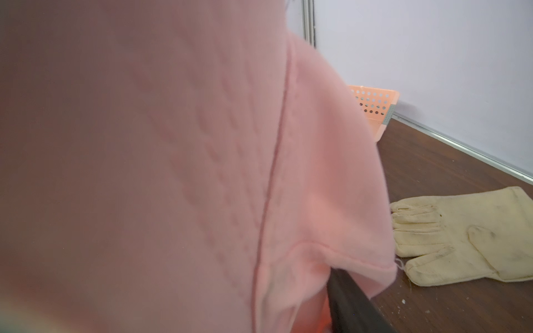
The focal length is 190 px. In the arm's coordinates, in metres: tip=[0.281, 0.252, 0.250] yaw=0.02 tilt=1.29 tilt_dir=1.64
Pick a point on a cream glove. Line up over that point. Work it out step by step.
Cream glove: at (469, 234)
Spot straight below the gripper: below the image
Offset right in the image ≈ 0.276 m
Offset up in the image ≈ 0.115 m
Image right, in the arm's axes = (cos(yaw), sin(yaw)) = (cos(0.02), sin(0.02)) = (1.000, 0.020)
Image up, in the arm's axes = (-sin(yaw), cos(yaw)) = (-0.020, 1.000)
Move = offset right × image right + offset up × image up = 0.276 × (1.000, 0.020) + 0.115 × (-0.020, 1.000) = (0.274, 0.121) m
Goal = tip + move = (0.281, 0.252) + (0.274, 0.121) = (0.555, 0.373) m
Distance to move = √(0.274² + 0.121²) = 0.300 m
Lined up before the move (within 0.02 m)? 0.300 ≥ 0.02, so no
